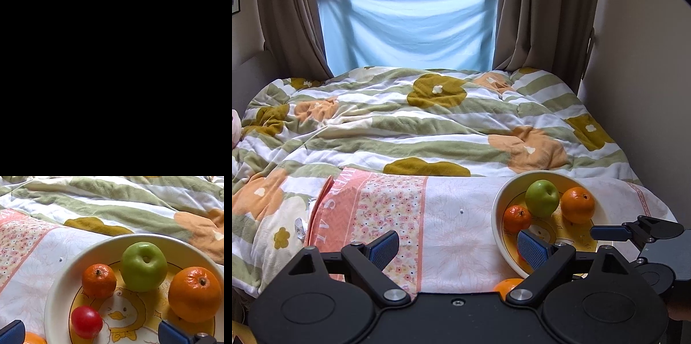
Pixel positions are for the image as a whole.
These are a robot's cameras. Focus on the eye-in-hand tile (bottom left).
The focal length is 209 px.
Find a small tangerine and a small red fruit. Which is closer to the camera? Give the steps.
Small tangerine: pixel (99, 280), depth ≈ 21.7 cm
Small red fruit: pixel (87, 322), depth ≈ 19.5 cm
Comparison: 19.5 < 21.7
Closer to the camera: small red fruit
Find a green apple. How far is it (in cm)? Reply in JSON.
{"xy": [144, 266], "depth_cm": 20.0}
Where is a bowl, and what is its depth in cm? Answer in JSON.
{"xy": [59, 296], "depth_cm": 22.1}
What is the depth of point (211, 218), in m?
0.561
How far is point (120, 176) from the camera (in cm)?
76.4
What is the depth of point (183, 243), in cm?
23.2
